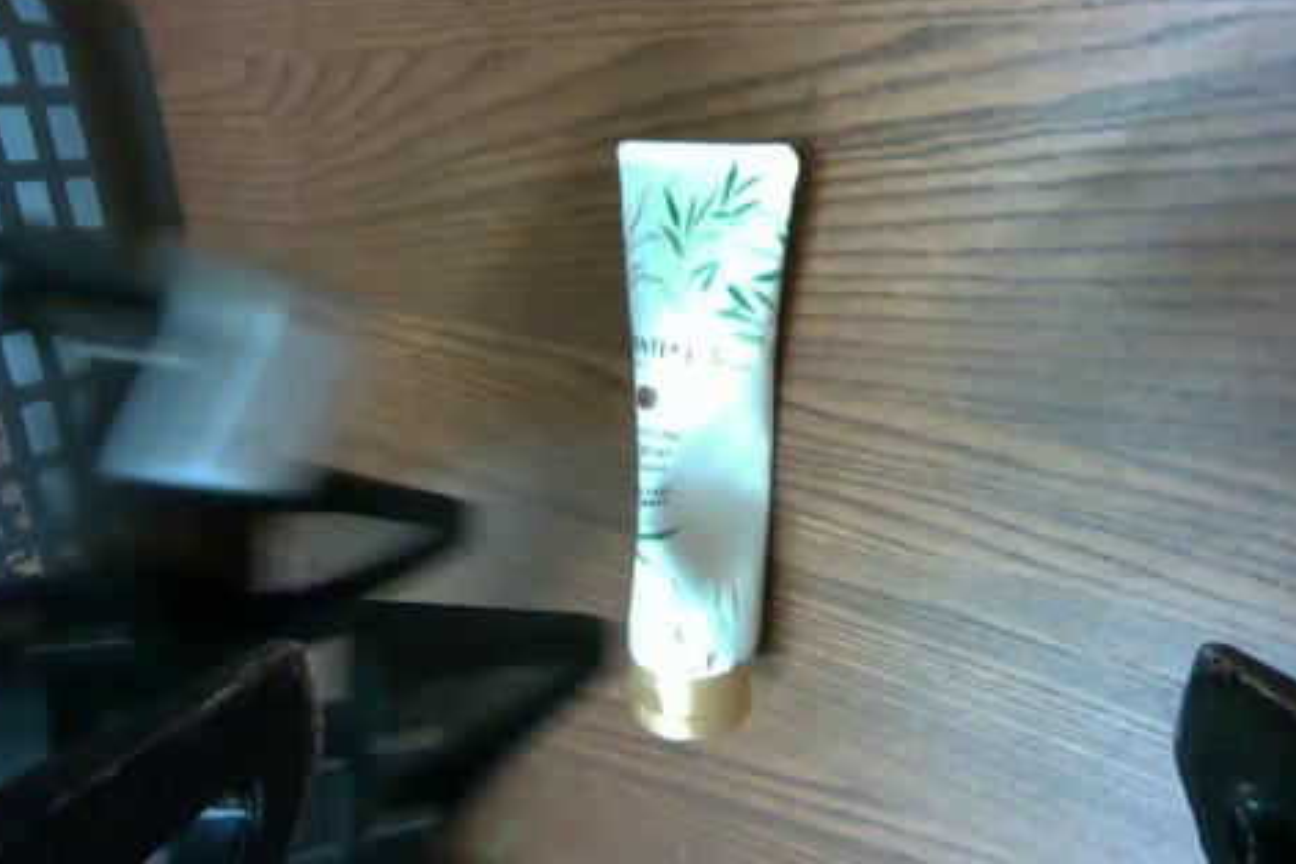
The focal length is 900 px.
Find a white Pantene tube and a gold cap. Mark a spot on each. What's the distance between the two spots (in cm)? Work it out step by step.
White Pantene tube: pixel (705, 191), depth ≈ 28.5 cm
Gold cap: pixel (686, 708), depth ≈ 31.6 cm
Difference in the image plane ≈ 17.8 cm
Depth difference = 31.6 - 28.5 = 3.1 cm
Distance = √(difference in the image plane² + depth difference²) = √(17.8² + 3.1²) = 18.1 cm
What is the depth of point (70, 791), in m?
0.063
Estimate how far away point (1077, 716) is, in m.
0.293
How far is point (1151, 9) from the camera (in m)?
0.232
